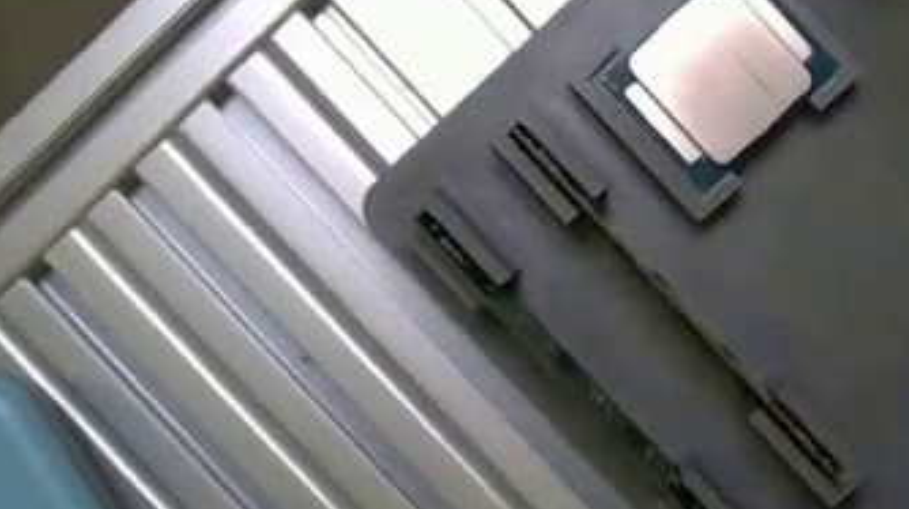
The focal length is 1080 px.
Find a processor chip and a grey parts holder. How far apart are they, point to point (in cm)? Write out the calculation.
Processor chip: pixel (717, 66), depth ≈ 30.6 cm
Grey parts holder: pixel (766, 349), depth ≈ 32.2 cm
Difference across the image ≈ 8.3 cm
Depth difference = 32.2 - 30.6 = 1.6 cm
Distance = √(difference across the image² + depth difference²) = √(8.3² + 1.6²) = 8.5 cm
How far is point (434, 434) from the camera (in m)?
0.334
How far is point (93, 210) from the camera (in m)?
0.333
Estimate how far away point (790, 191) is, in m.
0.320
